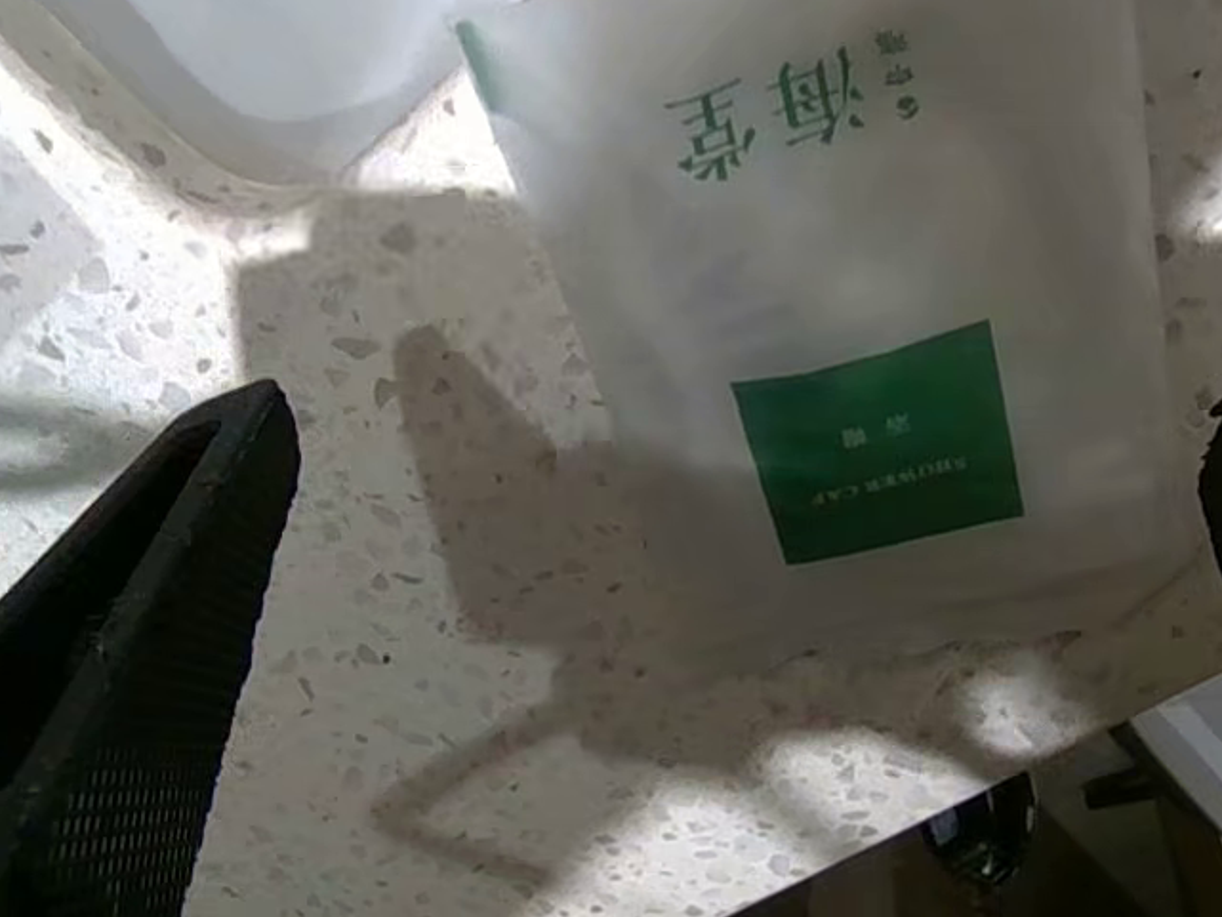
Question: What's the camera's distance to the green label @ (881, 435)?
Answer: Maybe 14.3 cm.

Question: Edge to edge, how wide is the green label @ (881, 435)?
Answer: It's about 2.9 cm across.

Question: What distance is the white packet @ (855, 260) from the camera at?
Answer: 13.2 cm, roughly.

